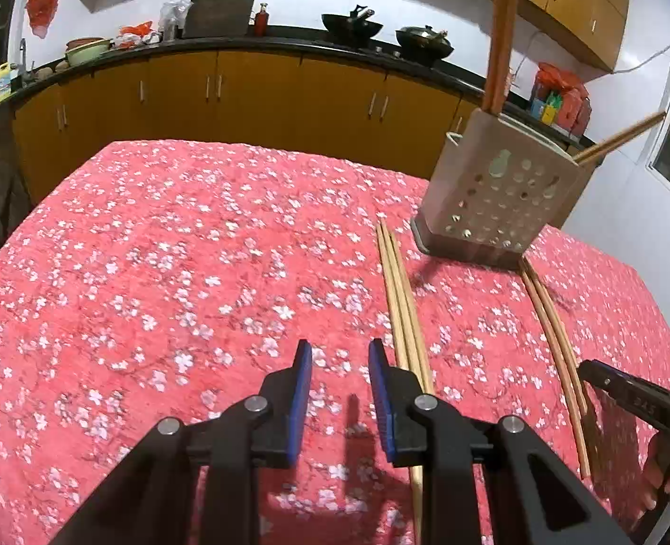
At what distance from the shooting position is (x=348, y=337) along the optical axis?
7.41 inches

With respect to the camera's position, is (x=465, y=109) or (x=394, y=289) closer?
(x=394, y=289)

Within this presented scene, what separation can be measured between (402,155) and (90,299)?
1436 mm

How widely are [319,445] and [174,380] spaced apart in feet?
0.292

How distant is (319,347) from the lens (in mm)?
178

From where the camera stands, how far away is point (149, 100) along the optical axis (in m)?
1.034

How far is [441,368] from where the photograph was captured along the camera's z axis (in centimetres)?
18.3

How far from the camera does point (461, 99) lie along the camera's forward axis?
1122mm

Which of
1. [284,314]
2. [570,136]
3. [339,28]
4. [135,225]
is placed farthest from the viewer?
[570,136]

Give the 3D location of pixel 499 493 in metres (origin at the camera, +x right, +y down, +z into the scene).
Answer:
(0.041, 0.055, 0.048)

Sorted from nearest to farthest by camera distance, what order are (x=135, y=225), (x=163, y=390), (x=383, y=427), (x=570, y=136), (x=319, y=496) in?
(x=383, y=427) → (x=319, y=496) → (x=163, y=390) → (x=135, y=225) → (x=570, y=136)

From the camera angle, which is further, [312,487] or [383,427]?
[312,487]

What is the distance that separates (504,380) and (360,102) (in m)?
1.296

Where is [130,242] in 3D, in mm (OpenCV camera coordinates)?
(-174, -26, 203)

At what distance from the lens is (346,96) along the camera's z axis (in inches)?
44.76

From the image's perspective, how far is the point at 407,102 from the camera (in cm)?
115.0

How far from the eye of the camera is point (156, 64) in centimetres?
91.1

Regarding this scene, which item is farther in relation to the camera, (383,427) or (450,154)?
(450,154)

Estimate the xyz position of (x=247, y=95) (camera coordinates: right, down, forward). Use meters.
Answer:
(-0.399, -0.803, 1.105)

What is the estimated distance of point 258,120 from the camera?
1200mm

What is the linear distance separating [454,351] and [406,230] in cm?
14.0

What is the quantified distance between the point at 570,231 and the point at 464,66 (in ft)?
4.421
